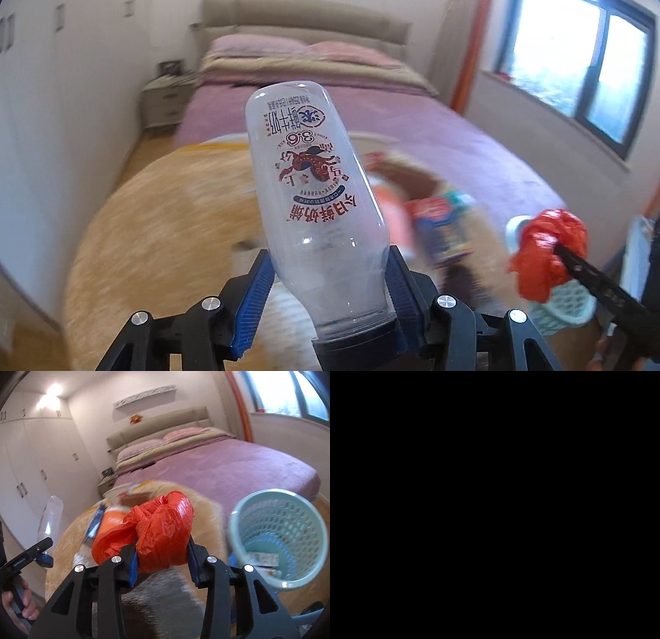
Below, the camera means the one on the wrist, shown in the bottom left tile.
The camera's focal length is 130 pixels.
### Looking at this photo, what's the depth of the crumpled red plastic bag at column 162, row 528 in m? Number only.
0.093

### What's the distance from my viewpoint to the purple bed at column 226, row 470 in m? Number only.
0.767

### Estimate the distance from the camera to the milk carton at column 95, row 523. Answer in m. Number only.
0.284

